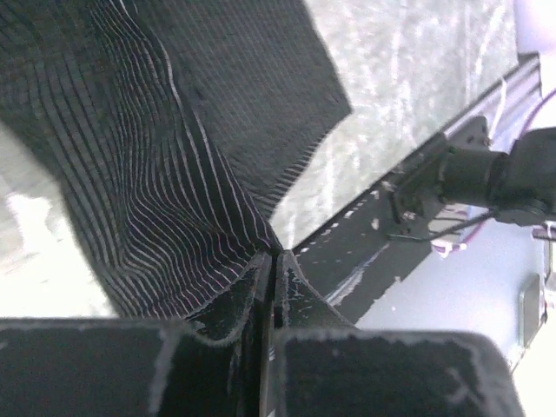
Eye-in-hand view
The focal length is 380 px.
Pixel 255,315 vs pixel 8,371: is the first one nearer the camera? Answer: no
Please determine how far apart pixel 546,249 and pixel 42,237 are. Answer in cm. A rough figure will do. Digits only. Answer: 84
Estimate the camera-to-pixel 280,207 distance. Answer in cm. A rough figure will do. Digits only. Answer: 31
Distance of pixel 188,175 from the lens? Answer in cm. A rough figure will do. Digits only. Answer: 21
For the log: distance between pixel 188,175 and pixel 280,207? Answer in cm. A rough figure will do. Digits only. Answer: 12
